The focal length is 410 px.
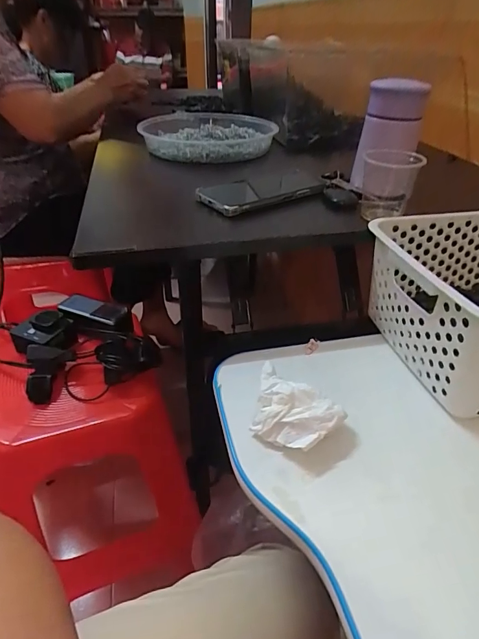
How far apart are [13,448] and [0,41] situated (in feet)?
2.61

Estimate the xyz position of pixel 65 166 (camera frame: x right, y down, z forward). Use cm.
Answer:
(-42.4, -37.4, 100.4)

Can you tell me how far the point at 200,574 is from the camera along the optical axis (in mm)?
400

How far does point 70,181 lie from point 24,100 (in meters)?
0.25

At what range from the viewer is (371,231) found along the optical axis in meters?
0.44

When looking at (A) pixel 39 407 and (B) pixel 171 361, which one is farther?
(B) pixel 171 361

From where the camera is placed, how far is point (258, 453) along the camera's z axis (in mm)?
332

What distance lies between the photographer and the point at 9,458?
574mm

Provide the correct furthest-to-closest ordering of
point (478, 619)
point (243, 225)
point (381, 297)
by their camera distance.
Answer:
point (243, 225) > point (381, 297) > point (478, 619)

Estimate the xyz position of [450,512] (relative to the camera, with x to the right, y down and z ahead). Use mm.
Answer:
(151, 138, 294)

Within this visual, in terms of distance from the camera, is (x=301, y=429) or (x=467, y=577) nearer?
(x=467, y=577)

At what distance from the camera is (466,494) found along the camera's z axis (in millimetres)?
305

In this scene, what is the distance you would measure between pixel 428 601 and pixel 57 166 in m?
1.07

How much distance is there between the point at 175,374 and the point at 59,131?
28.80 inches

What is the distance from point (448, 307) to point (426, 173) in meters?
0.48

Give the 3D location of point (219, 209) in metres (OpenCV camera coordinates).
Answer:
(-0.023, -0.126, 0.474)

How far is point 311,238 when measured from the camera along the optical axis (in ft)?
1.42

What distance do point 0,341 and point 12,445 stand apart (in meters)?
0.30

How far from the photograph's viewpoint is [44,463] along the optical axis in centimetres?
58.7

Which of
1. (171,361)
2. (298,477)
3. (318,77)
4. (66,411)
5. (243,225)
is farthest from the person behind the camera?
(171,361)

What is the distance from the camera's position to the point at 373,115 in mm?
522

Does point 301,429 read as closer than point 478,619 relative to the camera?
No

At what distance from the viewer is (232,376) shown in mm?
411
